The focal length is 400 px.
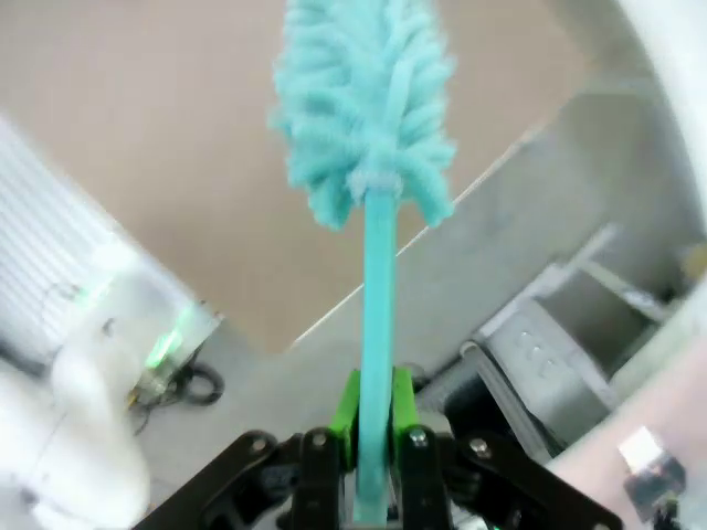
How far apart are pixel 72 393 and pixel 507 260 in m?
1.322

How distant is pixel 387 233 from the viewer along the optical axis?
12.6 cm

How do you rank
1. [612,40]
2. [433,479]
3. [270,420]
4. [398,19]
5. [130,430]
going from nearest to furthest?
[433,479]
[398,19]
[130,430]
[612,40]
[270,420]

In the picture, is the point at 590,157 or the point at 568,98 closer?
the point at 568,98

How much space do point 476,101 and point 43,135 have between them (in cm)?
55.0

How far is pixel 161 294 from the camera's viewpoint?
0.575 meters

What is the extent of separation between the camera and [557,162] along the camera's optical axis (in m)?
1.191

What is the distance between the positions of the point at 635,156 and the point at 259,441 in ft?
5.278

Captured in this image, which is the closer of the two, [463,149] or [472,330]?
[463,149]

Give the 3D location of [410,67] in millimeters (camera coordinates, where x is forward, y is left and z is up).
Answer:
(125, -23, 72)

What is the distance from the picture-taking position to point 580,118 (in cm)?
112.5

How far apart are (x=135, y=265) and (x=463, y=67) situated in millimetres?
580

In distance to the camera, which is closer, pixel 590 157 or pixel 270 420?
pixel 590 157

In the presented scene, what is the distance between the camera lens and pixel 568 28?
0.360m

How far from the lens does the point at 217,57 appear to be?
15.27 inches

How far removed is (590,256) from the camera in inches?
52.08

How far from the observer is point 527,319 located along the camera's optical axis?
4.462ft

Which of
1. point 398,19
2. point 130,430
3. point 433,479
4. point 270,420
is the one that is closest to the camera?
point 433,479

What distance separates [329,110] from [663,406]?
1022 mm

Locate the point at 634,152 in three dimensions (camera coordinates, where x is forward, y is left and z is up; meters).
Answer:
(1.159, -1.073, 0.454)

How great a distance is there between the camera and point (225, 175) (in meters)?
0.443

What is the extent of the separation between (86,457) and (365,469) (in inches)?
13.40

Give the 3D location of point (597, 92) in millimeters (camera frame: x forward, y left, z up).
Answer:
(1090, -874, 634)
